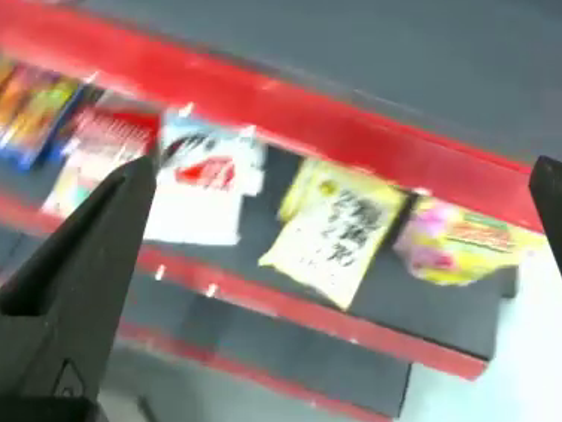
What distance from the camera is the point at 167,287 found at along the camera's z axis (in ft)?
3.459

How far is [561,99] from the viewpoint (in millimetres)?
293

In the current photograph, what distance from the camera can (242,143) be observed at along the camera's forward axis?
2.281 feet

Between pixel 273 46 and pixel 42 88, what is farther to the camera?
pixel 42 88

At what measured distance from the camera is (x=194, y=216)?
67.5 cm

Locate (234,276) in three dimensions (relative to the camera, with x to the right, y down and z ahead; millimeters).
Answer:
(-60, 88, 664)

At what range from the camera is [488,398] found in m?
1.079

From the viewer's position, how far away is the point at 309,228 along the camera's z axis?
67.4cm

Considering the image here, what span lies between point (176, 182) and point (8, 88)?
0.951 feet

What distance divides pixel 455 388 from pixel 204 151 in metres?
0.789

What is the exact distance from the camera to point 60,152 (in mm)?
712

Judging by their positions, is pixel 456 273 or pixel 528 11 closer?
pixel 528 11

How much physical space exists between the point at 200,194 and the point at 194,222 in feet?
0.129

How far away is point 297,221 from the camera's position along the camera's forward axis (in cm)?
67.8

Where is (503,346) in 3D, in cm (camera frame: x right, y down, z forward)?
(51.8, 31.6, 113.0)

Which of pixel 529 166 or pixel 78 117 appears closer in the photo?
pixel 529 166

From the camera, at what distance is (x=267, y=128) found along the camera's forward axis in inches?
11.73

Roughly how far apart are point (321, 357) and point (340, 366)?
1.72 inches

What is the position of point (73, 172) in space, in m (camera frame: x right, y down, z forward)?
(-0.283, -0.053, 0.688)

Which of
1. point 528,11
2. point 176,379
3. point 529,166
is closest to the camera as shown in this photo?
point 529,166

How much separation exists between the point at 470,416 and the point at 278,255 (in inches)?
27.23

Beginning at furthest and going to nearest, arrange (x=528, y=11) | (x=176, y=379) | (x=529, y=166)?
(x=176, y=379) > (x=528, y=11) > (x=529, y=166)

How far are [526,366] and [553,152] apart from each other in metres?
1.015
